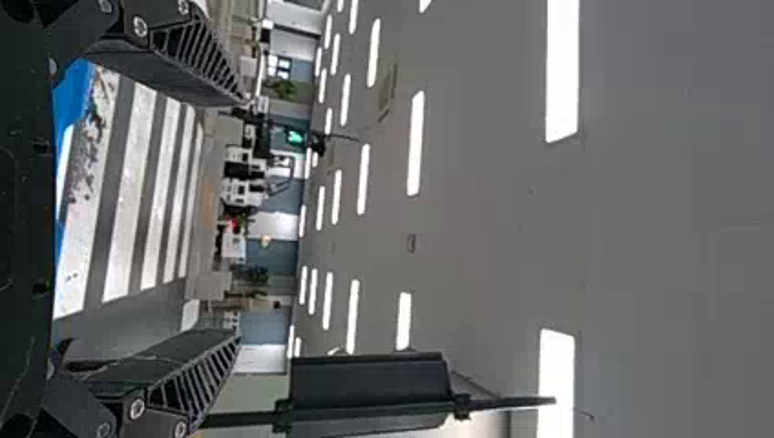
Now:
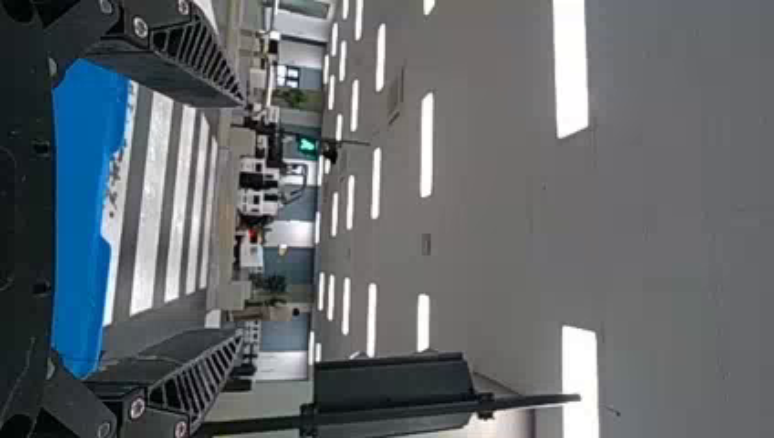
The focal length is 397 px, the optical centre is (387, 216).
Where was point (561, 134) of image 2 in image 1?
[549, 138]
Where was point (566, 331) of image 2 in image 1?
[545, 334]
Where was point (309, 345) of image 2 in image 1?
[288, 339]
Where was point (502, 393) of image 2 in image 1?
[479, 394]
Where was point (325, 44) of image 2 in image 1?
[319, 37]
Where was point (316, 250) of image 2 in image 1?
[300, 244]
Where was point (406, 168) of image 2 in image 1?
[394, 165]
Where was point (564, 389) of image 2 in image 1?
[541, 392]
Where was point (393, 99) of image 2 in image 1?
[384, 95]
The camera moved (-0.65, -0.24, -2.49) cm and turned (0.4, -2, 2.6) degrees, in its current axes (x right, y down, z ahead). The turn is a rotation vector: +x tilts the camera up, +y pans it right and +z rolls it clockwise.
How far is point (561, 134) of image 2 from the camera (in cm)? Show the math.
In image 1: (549, 138)
Lens distortion: small
With the camera's turn undone = (549, 138) rotated by (-0.4, 2, -2.6) degrees = (561, 132)
Parallax in y = 132 − 134 = -2 px, too small to triangulate
Depth by eye ≈ 249.8 cm
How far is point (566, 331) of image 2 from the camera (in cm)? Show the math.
In image 1: (545, 334)
Lens distortion: small
With the camera's turn undone = (545, 334) rotated by (-0.4, 2, -2.6) degrees = (567, 331)
Parallax in x = 567 − 566 = 1 px, too small to triangulate
Depth by eye ≈ 235.0 cm
